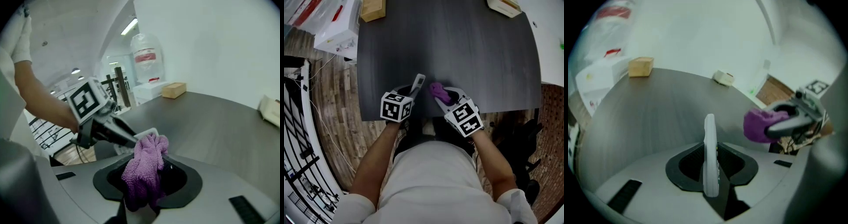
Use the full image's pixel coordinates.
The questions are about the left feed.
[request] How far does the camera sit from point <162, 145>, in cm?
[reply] Roughly 10.2 cm.
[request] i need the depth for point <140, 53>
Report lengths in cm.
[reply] 55.3 cm.
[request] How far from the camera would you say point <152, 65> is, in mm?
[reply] I'd say 589 mm.
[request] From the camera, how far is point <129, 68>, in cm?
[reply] Estimated at 420.3 cm.
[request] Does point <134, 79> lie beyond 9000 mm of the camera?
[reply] No
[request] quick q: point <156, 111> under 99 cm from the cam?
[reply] Yes
